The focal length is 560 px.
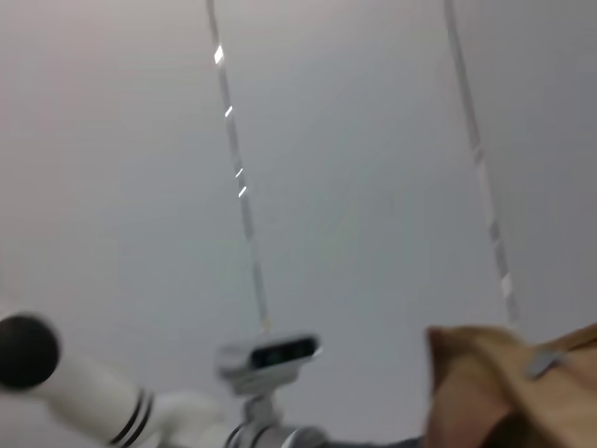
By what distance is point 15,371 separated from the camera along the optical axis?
41.9cm

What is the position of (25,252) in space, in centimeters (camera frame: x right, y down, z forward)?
(-36.9, 3.6, 75.4)

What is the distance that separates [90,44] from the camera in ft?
2.672

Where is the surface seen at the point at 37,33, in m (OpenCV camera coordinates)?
(-0.374, -0.270, 0.800)

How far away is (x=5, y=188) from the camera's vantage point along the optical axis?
76.0cm

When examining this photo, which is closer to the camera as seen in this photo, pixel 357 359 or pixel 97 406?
pixel 97 406

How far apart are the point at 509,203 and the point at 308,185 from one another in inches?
12.24

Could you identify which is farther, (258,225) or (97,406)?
(258,225)

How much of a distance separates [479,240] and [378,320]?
0.214m

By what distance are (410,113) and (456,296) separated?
0.300 metres

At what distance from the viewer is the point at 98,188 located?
789 millimetres

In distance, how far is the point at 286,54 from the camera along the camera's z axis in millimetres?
887

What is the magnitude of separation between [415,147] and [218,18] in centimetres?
36.7

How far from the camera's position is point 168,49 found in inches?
33.17

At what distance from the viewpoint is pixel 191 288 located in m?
0.801

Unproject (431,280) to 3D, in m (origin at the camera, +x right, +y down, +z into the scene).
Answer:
(0.198, 0.086, 0.883)

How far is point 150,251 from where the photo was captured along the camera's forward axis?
794 mm

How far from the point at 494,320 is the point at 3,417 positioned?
2.328 ft

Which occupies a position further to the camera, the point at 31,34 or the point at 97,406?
the point at 31,34

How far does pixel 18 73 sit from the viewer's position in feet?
2.577

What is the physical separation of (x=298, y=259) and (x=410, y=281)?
18.0 centimetres
